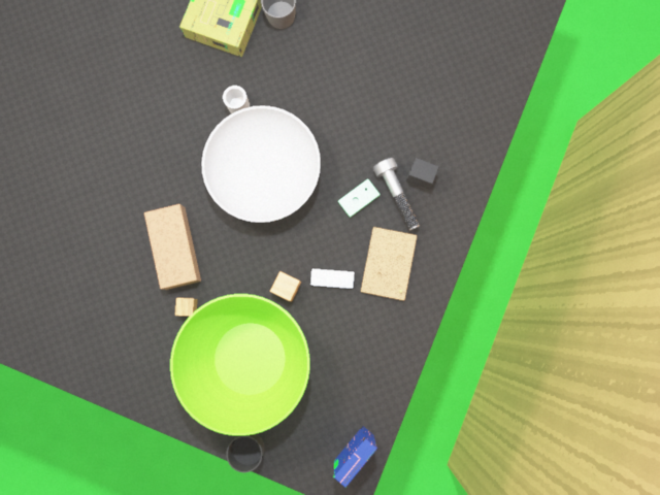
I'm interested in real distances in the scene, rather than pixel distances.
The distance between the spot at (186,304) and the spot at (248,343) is 120 mm.
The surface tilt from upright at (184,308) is 90°.
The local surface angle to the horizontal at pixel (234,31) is 0°.
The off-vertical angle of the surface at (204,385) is 29°.
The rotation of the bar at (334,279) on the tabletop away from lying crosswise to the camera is 5°.
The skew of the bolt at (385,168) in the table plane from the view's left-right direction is 65°.
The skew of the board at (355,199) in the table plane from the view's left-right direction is 37°.
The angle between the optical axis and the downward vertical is 6°.
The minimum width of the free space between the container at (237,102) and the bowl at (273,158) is 16 mm.
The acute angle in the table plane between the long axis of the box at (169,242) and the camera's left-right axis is 76°.
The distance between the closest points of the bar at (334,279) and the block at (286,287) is 18 mm.
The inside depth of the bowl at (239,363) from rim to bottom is 103 mm.
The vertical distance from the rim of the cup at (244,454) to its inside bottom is 36 mm.
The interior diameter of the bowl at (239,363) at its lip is 200 mm.
